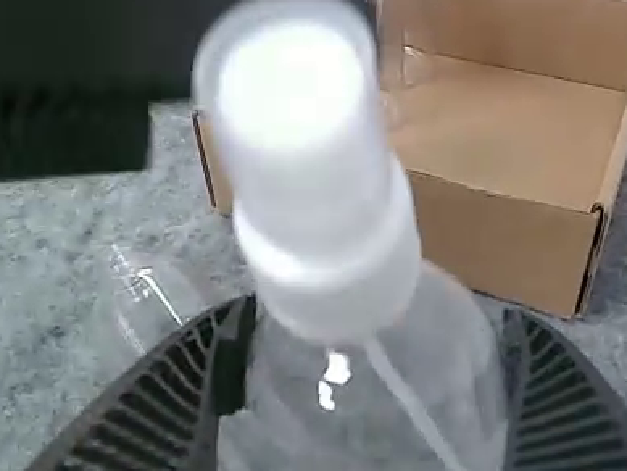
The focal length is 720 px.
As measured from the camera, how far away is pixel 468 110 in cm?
33.8

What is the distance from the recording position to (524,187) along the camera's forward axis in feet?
0.974

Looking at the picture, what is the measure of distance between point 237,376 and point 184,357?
0.011 m

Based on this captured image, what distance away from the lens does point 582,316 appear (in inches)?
9.87

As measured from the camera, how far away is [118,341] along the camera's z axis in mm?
259

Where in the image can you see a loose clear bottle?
(150, 289)

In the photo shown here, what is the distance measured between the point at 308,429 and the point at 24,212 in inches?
8.87

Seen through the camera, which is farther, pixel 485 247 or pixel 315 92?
pixel 485 247

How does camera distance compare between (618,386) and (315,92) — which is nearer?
(315,92)

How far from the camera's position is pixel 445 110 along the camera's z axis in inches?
13.36

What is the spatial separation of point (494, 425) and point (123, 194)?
0.751 feet

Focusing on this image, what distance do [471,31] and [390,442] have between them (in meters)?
0.281

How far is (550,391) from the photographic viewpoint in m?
0.102

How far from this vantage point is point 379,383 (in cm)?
11.3

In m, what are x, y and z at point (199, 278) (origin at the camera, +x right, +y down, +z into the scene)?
(-0.042, 0.016, 0.276)

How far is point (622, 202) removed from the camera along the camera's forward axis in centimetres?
28.7

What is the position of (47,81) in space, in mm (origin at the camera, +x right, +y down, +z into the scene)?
(-25, -15, 70)
